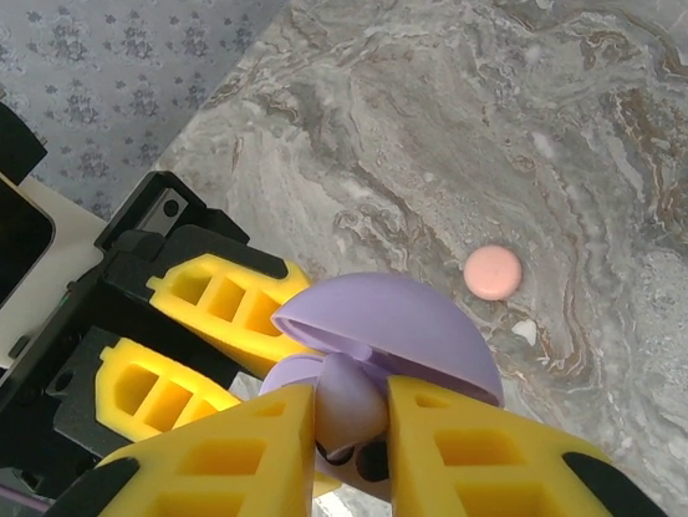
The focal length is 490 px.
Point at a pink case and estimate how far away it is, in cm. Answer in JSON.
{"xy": [492, 272], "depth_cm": 42.4}
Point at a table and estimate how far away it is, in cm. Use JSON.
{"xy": [641, 120], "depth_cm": 44.0}
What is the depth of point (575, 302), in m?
0.406
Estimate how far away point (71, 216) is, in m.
0.147
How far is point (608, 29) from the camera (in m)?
0.487
